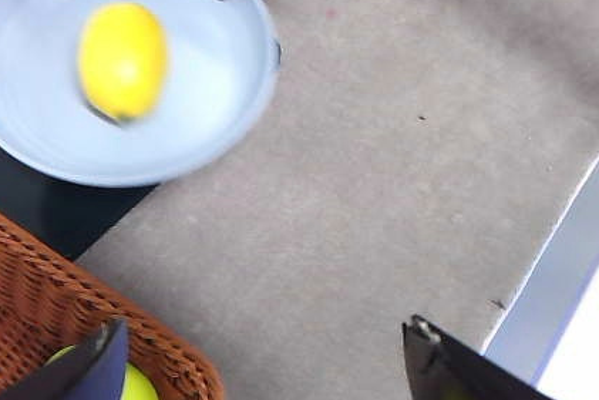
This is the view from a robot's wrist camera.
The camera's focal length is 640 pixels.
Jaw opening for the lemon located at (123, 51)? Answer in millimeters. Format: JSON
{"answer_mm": 66}
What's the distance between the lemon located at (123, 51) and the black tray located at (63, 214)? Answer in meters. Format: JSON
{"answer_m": 0.126}
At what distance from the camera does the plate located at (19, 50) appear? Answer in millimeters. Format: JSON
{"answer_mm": 519}
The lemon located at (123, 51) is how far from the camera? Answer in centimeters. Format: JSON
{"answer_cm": 47.5}
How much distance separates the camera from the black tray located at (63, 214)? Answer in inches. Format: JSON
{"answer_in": 18.3}
